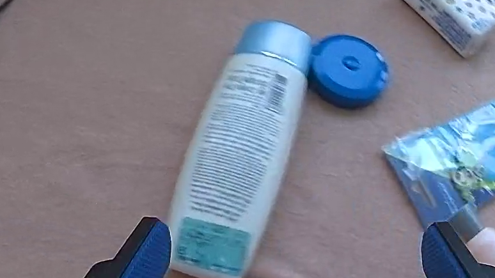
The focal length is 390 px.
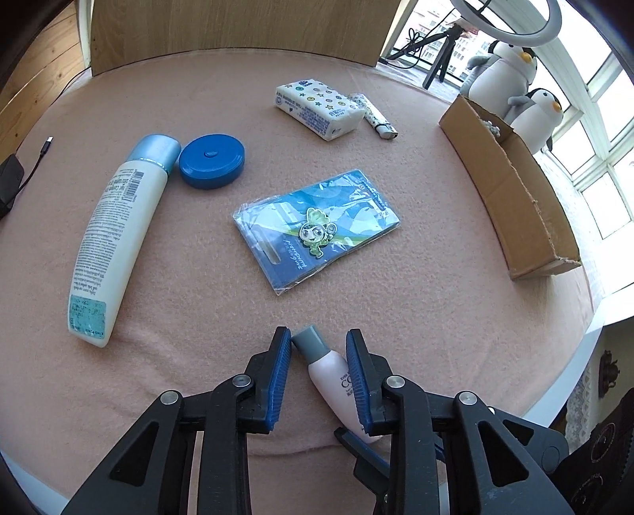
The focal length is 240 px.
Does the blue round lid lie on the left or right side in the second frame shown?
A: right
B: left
B

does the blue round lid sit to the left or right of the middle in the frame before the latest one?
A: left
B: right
B

